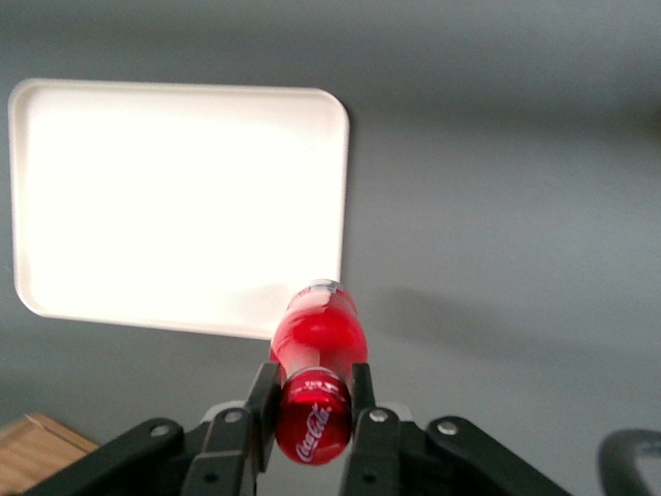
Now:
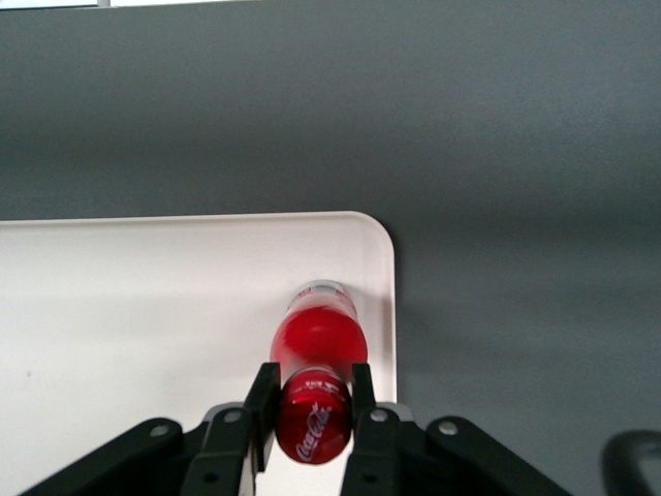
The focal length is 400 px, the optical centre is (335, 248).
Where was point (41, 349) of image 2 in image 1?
[85, 183]
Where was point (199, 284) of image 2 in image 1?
[202, 141]
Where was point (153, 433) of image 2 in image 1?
on the gripper
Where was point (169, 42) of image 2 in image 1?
out of view
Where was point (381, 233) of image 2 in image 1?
[341, 112]
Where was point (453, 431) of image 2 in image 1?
on the gripper
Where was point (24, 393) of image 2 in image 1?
[72, 214]
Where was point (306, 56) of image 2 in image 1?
out of view
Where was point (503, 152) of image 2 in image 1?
[441, 53]
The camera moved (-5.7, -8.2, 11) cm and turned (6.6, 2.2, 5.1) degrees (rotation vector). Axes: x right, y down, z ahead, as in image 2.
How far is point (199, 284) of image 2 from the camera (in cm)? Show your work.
In image 1: (202, 141)
Lens distortion: small
Corrected for the turn = (202, 141) rotated by (-6.6, -2.2, -5.1) degrees = (181, 201)
Shift in y = 201 - 284 = -83 px
Pixels from centre = 201 - 248 = -47 px
Depth = (focal length × move down - pixels from centre × move ahead) / shift = (400 × (-8.2) - (-47) × 11) / (-83) = (-3280 - (-517)) / (-83) = -2763 / (-83) = 33.3 cm
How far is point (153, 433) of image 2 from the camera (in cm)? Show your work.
In image 1: it moves with the camera, so can't triangulate
Depth ≈ 10.4 cm
